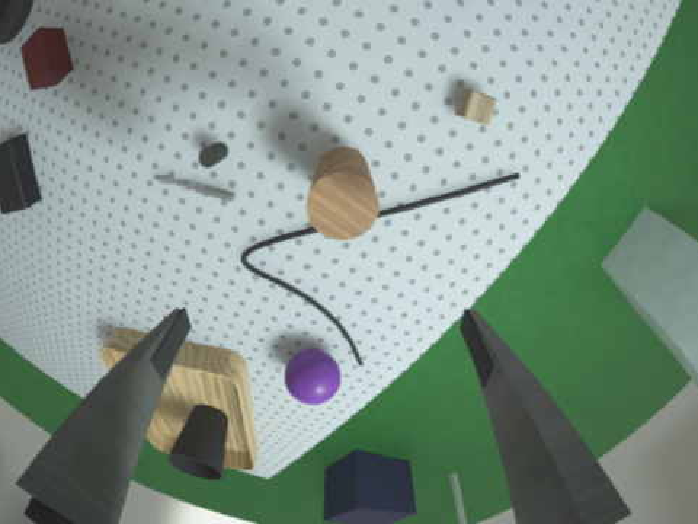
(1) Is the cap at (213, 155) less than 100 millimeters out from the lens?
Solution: no
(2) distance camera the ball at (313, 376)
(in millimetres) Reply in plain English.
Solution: Roughly 278 millimeters from the viewpoint.
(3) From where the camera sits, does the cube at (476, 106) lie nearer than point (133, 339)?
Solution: yes
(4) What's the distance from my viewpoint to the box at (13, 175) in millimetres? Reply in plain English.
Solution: About 183 millimeters from the camera.
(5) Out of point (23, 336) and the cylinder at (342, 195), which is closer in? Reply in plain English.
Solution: Looks like the cylinder at (342, 195).
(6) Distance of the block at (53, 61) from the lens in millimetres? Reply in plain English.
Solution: 142 millimeters or so.
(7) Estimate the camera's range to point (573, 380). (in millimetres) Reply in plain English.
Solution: Somewhere near 1587 millimeters.
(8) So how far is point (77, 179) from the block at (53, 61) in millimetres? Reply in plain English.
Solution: It comes to 116 millimeters.
